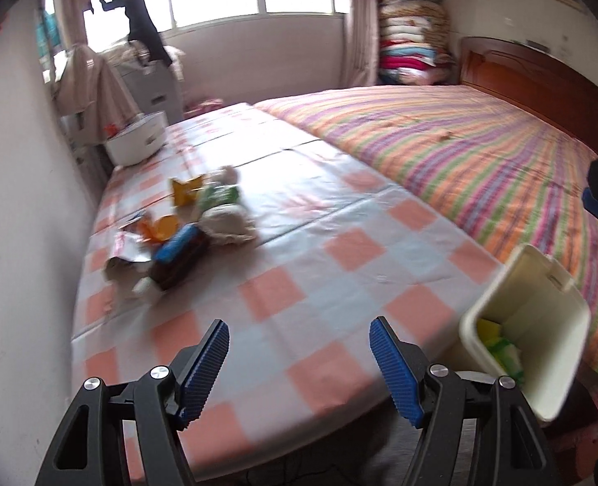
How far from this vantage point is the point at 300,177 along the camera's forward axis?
0.43m

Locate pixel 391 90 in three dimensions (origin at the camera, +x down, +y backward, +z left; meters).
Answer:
(-0.791, -1.066, -0.473)

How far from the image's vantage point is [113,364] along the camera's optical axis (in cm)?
20.1

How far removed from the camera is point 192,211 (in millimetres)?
393

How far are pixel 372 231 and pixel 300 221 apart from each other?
0.10 metres

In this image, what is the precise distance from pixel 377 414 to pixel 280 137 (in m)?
0.59

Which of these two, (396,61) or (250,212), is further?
(396,61)

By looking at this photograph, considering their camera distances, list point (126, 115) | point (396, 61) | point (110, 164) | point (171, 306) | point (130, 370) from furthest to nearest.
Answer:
1. point (396, 61)
2. point (110, 164)
3. point (126, 115)
4. point (171, 306)
5. point (130, 370)

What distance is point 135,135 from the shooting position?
55.8cm

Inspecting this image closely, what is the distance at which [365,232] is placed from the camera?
12.38 inches

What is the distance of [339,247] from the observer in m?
0.30

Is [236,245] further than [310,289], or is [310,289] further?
[236,245]

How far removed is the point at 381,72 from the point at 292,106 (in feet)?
6.18

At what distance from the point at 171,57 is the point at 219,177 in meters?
1.14

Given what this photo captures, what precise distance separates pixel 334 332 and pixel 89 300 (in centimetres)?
34.3

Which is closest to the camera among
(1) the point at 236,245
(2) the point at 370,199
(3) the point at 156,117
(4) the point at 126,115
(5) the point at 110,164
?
(1) the point at 236,245

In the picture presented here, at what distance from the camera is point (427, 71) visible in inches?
64.76

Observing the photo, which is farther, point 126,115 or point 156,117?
point 126,115

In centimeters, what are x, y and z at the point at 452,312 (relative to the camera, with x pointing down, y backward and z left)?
(6.9, -21.8, -15.7)

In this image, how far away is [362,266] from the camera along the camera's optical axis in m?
0.28

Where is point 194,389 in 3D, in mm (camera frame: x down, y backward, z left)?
(48, -69, 35)

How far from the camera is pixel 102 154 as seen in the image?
3.449ft

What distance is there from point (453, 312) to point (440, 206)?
0.820ft
